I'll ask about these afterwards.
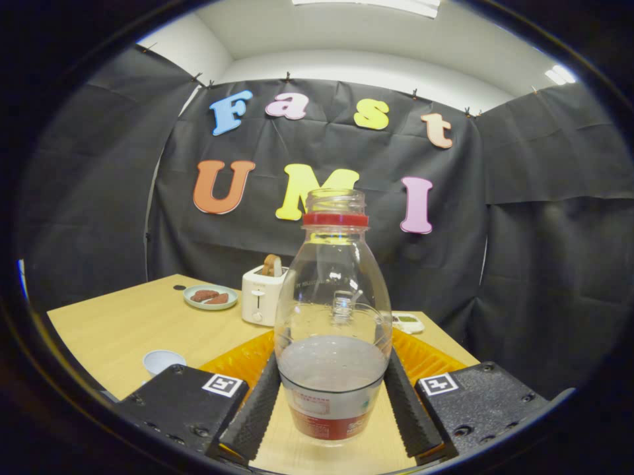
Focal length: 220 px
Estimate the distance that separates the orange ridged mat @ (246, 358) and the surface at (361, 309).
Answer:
70 mm
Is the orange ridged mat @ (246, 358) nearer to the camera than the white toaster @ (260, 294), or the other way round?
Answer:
the orange ridged mat
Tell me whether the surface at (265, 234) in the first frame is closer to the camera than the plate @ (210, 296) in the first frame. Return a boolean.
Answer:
false
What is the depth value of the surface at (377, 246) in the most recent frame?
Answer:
913 mm
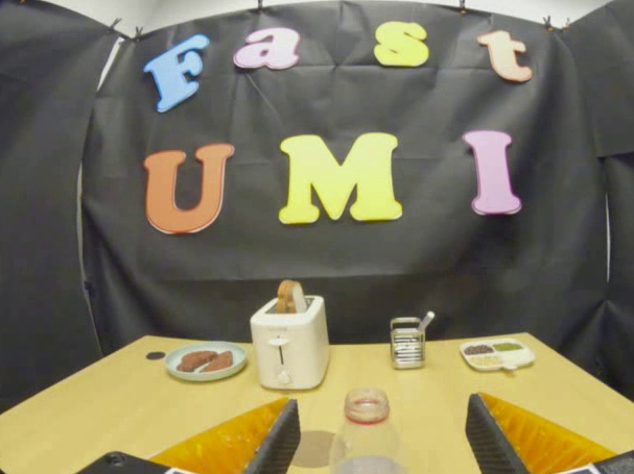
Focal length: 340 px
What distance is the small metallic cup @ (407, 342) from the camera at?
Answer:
669 mm
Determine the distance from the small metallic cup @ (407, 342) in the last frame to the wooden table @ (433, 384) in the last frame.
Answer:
130 mm
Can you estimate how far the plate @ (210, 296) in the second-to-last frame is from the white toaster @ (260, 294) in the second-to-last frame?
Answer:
293 mm
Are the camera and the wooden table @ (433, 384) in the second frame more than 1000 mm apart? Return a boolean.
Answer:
false
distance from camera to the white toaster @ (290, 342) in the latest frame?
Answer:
591 mm
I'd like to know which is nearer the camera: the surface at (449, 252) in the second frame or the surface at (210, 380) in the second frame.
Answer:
the surface at (210, 380) in the second frame
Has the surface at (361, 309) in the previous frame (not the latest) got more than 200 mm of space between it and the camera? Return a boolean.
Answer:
false
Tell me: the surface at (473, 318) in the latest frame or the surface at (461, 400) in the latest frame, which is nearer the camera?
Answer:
the surface at (461, 400) in the latest frame
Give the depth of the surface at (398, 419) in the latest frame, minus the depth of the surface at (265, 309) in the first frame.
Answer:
-116 mm
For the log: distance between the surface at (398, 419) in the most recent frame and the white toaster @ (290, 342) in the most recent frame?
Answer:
246 mm
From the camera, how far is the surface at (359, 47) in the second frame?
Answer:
1001 mm
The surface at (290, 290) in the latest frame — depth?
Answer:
688 mm
